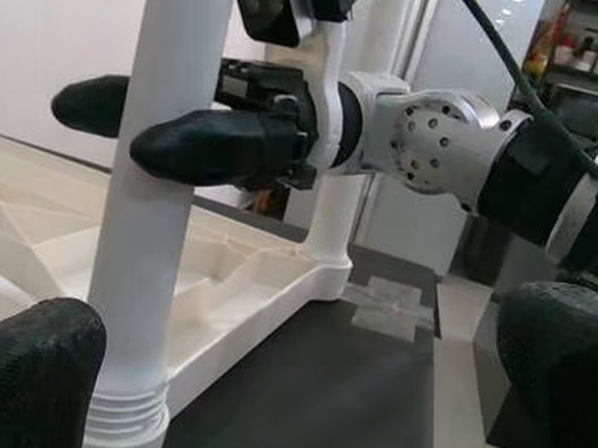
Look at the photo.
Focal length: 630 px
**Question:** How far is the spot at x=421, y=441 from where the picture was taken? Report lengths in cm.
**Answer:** I'd say 40.8 centimeters.

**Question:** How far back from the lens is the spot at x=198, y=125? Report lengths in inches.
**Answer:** 9.5 inches.

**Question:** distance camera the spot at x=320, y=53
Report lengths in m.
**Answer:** About 0.299 meters from the camera.

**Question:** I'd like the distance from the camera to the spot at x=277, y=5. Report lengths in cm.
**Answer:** About 27.5 centimeters from the camera.

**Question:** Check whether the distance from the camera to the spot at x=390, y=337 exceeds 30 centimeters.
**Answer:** yes

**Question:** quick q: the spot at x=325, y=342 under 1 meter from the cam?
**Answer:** yes

